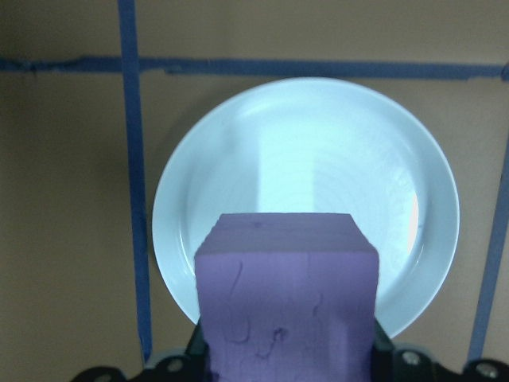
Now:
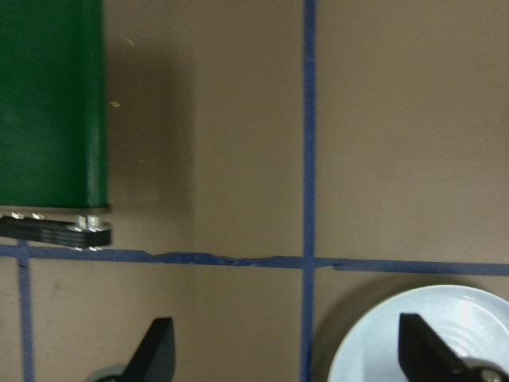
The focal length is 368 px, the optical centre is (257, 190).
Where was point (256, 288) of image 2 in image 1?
[65, 103]
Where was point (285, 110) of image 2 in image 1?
out of view
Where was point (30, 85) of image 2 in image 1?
out of view
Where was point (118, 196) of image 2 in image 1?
out of view
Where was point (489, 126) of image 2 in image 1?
out of view
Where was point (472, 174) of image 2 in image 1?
out of view
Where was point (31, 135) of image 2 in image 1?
out of view
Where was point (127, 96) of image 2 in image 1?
out of view
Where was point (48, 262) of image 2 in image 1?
out of view
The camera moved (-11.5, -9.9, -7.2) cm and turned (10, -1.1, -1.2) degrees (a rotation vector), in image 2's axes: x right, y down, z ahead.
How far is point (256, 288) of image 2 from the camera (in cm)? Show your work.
Same point in image 1: (65, 103)
Lens distortion: small
Corrected for the turn = (65, 103) rotated by (-10, 1.1, 1.2) degrees = (80, 166)
Shift in x = 80 - 256 = -176 px
Pixels from centre = 80 - 257 = -177 px
Depth = (focal length × move right - pixels from centre × move ahead) / shift = (368 × (-11.5) - (-177) × (-7.2)) / (-176) = (-4232 - 1274.4) / (-176) = -5506.4 / (-176) = 31.3 cm
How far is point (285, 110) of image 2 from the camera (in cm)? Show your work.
Same point in image 1: out of view, so can't triangulate
Depth ≈ 29.8 cm
